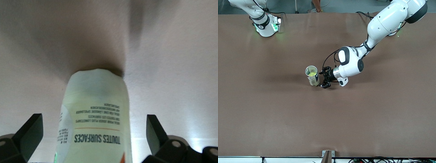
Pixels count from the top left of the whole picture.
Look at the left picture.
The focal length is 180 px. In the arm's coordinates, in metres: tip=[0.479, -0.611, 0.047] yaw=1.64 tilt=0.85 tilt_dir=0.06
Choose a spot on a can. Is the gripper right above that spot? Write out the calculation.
Can: at (95, 119)
Spot straight below the gripper: (96, 71)
Error right in the image ≈ 0.002 m
Error up in the image ≈ 0.019 m (measured in the arm's xy plane; from this camera angle, the point appears below the landing spot)
Image right, in the arm's axes = (cos(yaw), sin(yaw)) = (cos(1.64), sin(1.64)) = (-0.069, 0.998)
Image up, in the arm's axes = (-sin(yaw), cos(yaw)) = (-0.998, -0.069)
Move = error right × image right + error up × image up = 0.002 × (-0.069, 0.998) + 0.019 × (-0.998, -0.069) = (-0.019, 0.001) m
Goal = tip + move = (0.479, -0.611) + (-0.019, 0.001) = (0.460, -0.610) m
Length of the move = √((-0.019)² + 0.001²) = 0.019 m
Lined up (within 0.02 m)? 0.019 < 0.02, so yes
